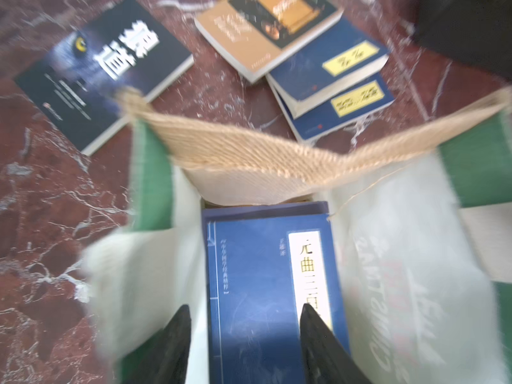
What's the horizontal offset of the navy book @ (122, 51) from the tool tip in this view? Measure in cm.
18.4 centimeters to the left

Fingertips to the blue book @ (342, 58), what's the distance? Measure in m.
about 0.386 meters

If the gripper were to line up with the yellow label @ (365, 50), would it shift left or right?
right

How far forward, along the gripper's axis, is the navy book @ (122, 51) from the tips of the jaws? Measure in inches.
about 12.4 inches

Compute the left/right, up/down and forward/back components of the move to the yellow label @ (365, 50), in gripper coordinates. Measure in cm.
19.6 centimeters to the right, 12.2 centimeters up, 34.4 centimeters forward

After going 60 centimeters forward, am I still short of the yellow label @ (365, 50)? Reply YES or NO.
NO

